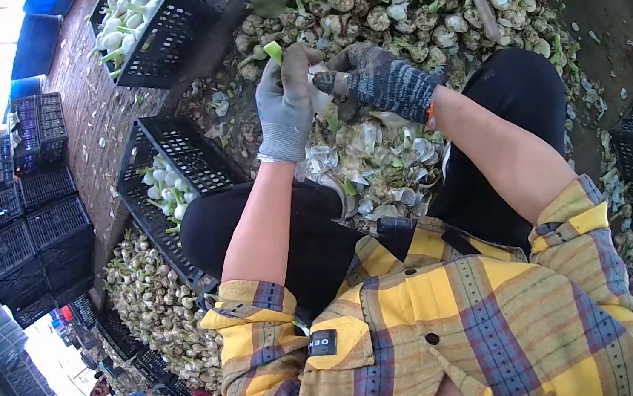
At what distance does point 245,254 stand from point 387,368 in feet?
0.630

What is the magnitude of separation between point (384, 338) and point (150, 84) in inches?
35.76

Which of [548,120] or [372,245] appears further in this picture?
[372,245]

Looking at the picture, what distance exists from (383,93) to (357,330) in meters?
0.221

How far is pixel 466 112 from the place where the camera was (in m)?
0.205

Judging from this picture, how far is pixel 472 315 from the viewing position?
184 millimetres

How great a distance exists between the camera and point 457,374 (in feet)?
0.437

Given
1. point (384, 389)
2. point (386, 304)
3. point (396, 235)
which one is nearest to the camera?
point (384, 389)

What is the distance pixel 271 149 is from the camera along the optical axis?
27.3 centimetres

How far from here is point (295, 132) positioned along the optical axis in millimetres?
260

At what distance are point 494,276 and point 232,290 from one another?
0.267 m

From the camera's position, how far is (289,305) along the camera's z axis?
302 mm

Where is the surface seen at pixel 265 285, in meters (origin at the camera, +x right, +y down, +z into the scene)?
(-0.058, 0.099, 0.283)

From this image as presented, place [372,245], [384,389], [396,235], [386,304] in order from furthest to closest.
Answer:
[396,235] > [372,245] > [386,304] > [384,389]

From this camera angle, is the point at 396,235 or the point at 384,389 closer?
the point at 384,389

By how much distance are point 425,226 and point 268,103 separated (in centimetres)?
29.0

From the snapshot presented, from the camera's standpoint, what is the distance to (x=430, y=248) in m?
0.328

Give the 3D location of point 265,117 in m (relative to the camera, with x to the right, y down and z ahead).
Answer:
(-0.055, -0.084, 0.264)

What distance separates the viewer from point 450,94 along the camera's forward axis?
0.210 meters

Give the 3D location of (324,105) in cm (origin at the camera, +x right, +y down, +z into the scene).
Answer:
(0.8, -10.5, 28.6)

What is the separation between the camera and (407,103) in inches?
8.87

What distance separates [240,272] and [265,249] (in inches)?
1.67
